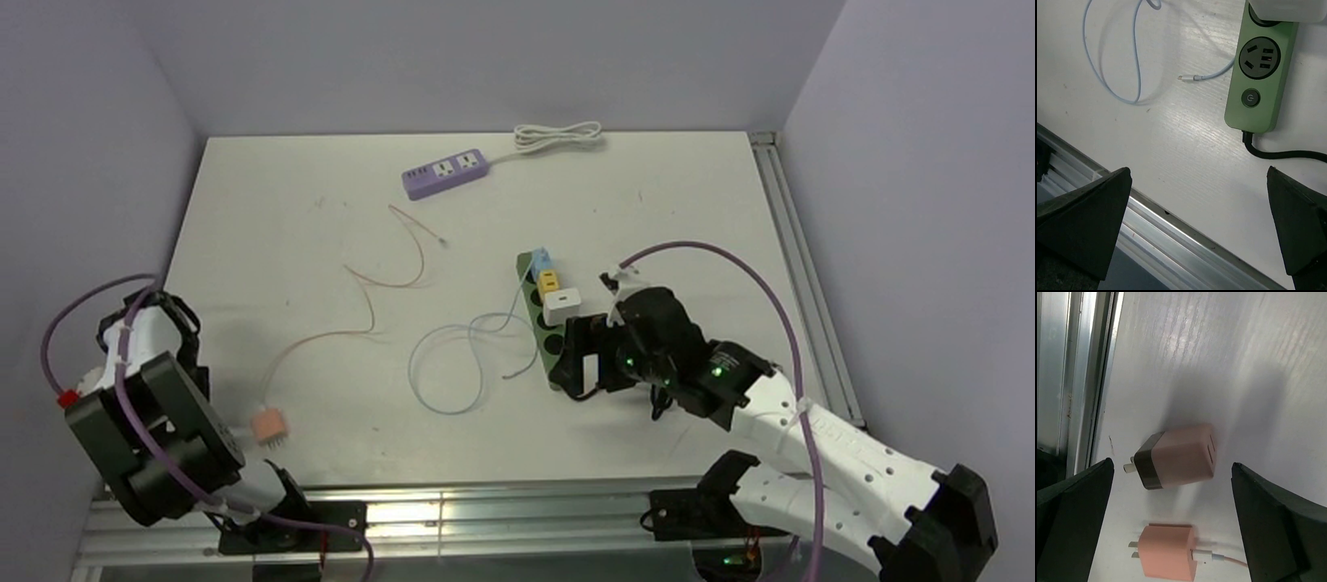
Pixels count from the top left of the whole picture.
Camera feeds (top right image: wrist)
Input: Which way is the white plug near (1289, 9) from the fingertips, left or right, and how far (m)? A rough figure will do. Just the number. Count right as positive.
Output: 0.06
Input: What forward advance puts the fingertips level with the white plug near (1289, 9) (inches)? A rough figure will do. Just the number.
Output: 4
